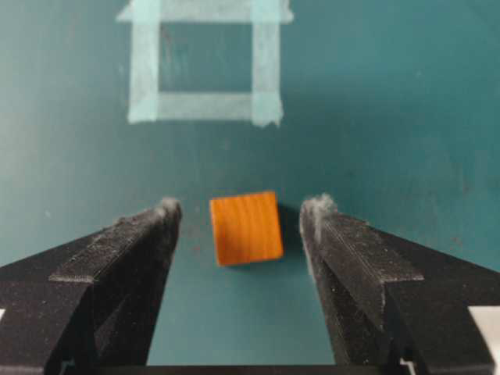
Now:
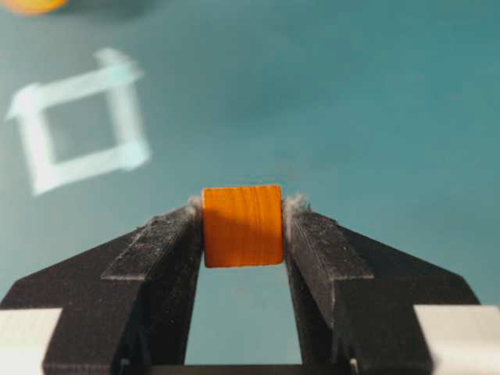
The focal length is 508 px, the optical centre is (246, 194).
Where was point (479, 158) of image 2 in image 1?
out of view
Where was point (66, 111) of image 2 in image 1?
[193, 33]
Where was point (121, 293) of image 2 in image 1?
on the gripper
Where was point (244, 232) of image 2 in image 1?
moved
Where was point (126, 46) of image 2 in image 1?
out of view
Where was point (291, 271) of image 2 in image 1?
on the gripper
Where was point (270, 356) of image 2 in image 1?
out of view
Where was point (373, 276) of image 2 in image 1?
on the gripper
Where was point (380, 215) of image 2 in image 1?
out of view
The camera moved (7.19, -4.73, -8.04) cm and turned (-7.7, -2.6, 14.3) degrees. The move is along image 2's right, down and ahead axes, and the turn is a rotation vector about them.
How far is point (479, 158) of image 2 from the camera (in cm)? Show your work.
In image 1: out of view, so can't triangulate
Estimated depth ≈ 29.5 cm
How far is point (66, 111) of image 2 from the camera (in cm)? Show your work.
In image 1: (193, 33)
Lens distortion: small
With the camera's turn undone = (193, 33) rotated by (7.7, 2.6, -14.3) degrees = (165, -28)
Parallax in y = -28 - 111 = -139 px
Pixels from centre = -28 - 194 = -222 px
Depth = (focal length × move down - pixels from centre × move ahead) / parallax = (508 × (-4.73) - (-222) × (-8.04)) / (-139) = (-2402.84 - 1784.88) / (-139) = -4187.72 / (-139) = 30.1 cm
